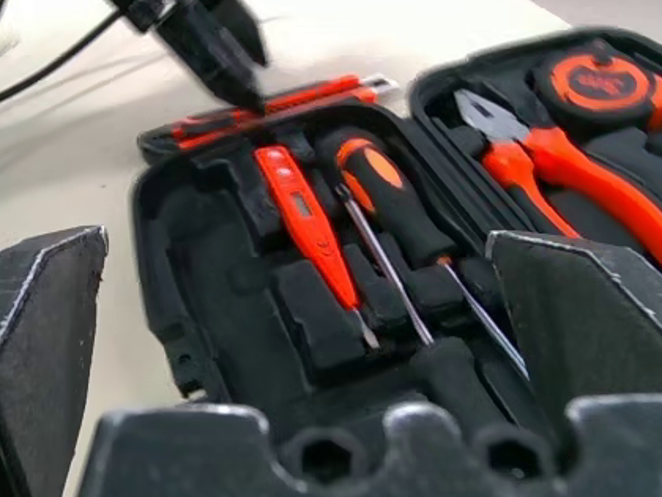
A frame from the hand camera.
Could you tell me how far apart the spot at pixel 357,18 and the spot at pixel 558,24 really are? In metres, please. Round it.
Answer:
Approximately 0.13 metres.
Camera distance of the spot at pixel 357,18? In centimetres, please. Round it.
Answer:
Close to 44 centimetres.
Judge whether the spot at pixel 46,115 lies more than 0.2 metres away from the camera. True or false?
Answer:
true
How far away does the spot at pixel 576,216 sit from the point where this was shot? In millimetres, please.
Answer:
It's about 277 millimetres away.
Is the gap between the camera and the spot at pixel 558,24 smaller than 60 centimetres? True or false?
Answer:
true
